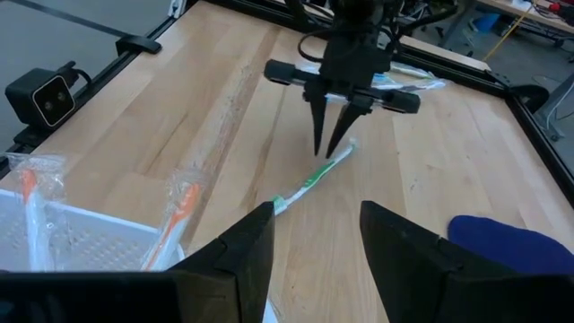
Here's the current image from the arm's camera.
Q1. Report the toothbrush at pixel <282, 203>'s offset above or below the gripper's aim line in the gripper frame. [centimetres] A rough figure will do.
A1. down by 10 cm

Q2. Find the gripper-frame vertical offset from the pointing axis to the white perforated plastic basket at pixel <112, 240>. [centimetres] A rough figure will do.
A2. down by 6 cm

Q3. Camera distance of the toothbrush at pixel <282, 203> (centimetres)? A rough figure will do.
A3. ~33 cm

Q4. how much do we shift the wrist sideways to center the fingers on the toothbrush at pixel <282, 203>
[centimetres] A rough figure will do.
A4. left by 2 cm

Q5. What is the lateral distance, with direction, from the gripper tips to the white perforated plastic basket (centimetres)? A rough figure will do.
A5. left by 13 cm

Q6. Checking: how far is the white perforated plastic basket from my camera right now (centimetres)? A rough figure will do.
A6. ~19 cm

